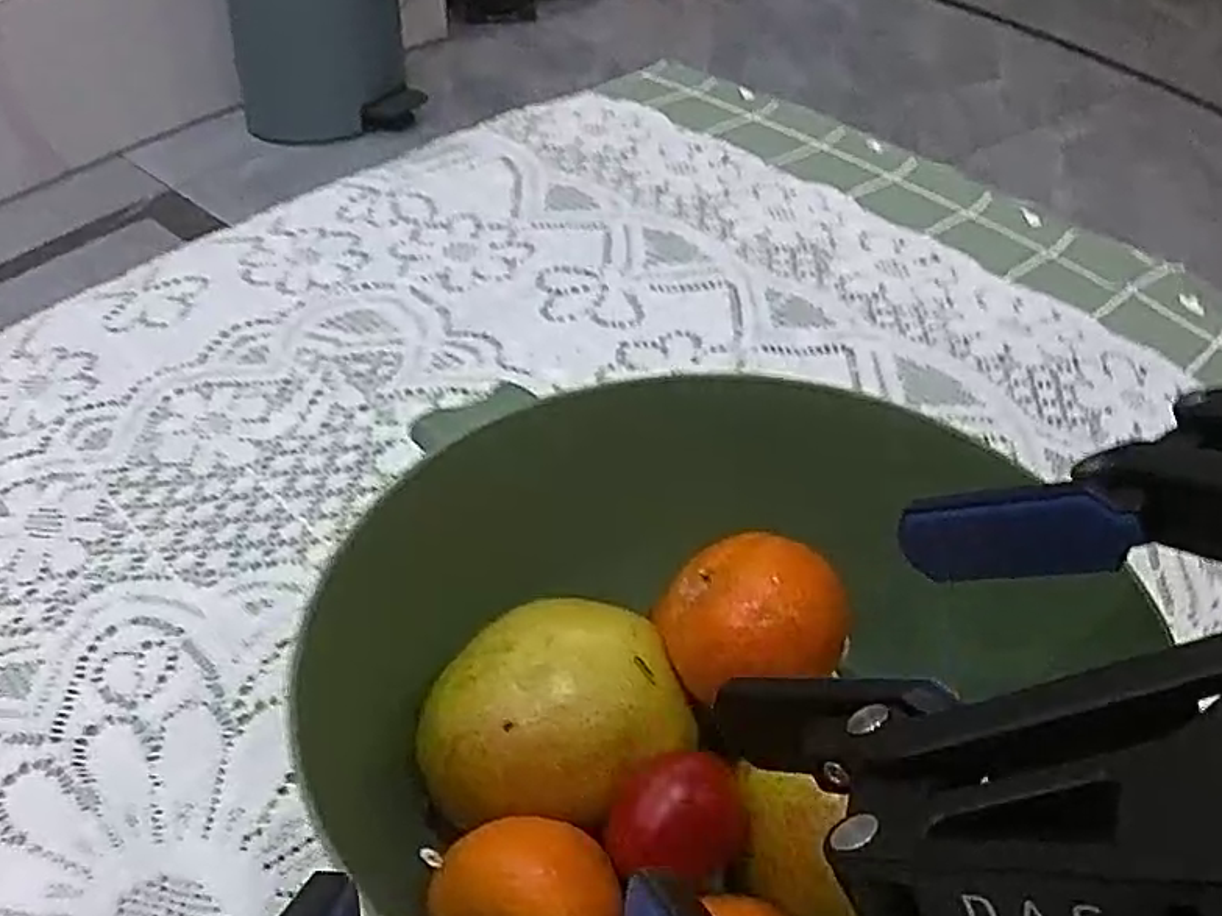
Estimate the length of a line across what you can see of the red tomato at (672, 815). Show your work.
Real span ≈ 3.1 cm
Opposite edges: (610, 809), (746, 824)
Apparent span = √((746 - 610)² + (824 - 809)²) = 137 px
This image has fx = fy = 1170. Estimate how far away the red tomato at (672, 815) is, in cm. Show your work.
Depth = focal length · real span / apparent span = 1170 · 3.1 / 137 = 26.5 cm
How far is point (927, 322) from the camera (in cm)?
46.3
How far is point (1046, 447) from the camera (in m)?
0.40
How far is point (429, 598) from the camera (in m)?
0.29
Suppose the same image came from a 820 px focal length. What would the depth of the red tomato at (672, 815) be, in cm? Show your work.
Depth = focal length · real span / apparent span = 820 · 3.1 / 137 = 18.6 cm
